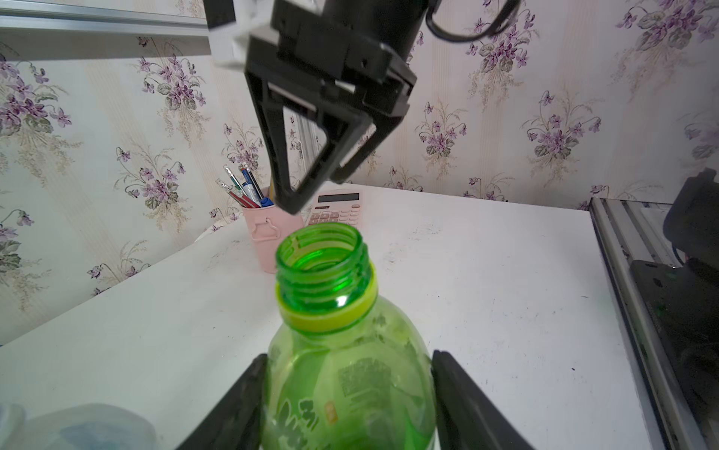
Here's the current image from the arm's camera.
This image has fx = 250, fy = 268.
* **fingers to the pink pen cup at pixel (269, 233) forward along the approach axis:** 28.0 cm.
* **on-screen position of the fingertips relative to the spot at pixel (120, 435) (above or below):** Above.
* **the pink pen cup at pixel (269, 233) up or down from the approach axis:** Down.
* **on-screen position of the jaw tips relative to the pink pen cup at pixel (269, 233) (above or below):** Below.
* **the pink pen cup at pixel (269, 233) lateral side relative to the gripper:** Left.
